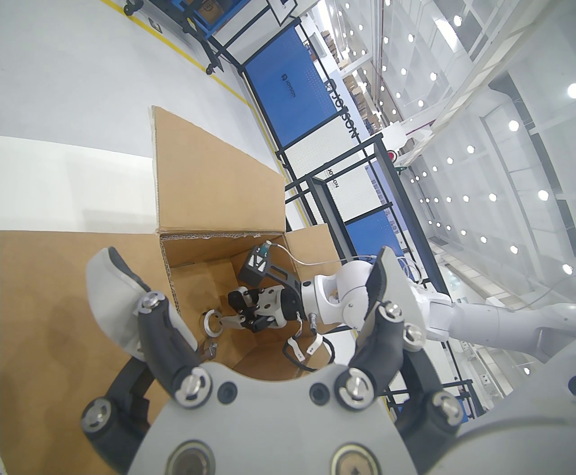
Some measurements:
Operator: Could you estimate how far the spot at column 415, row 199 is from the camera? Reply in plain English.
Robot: Looks like 18.2 feet.
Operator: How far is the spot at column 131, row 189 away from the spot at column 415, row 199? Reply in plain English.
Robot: It's about 21.6 feet.
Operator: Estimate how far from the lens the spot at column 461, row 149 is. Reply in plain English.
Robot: Around 14.3 feet.
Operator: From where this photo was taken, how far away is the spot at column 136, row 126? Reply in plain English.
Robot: Roughly 4.0 feet from the viewpoint.
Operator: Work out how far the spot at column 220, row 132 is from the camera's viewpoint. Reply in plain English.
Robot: About 6.8 feet.
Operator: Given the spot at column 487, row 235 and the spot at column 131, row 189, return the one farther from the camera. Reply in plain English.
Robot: The spot at column 487, row 235 is deeper.
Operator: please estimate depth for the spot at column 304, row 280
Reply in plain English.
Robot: Close to 1.5 feet.
